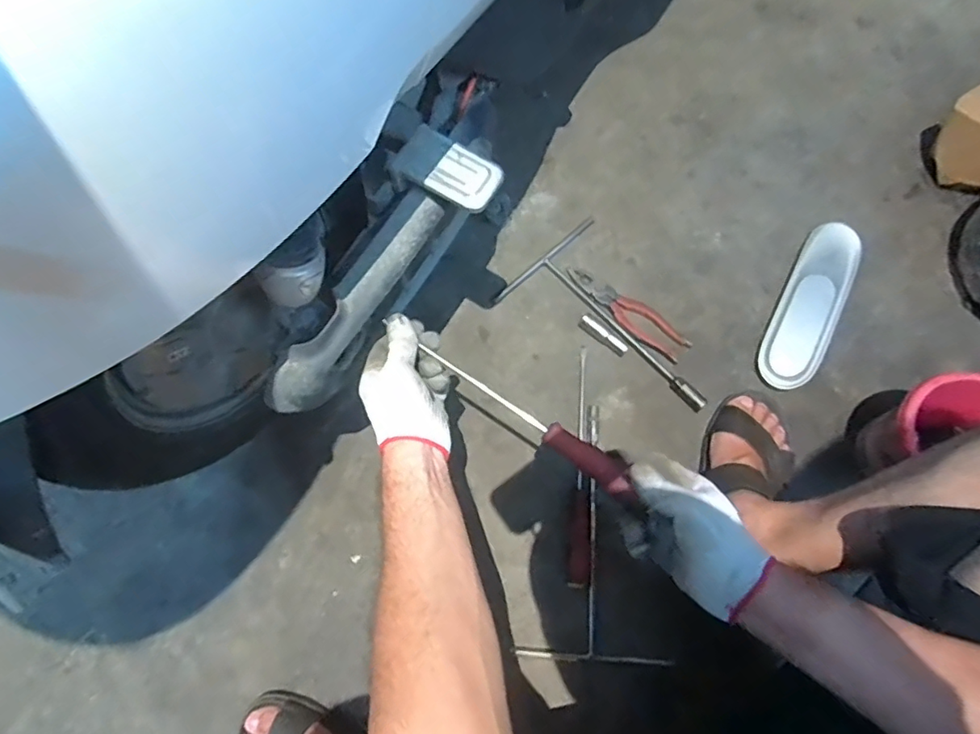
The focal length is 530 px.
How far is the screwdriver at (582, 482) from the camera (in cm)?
68.0
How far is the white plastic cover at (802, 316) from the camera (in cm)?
73.0
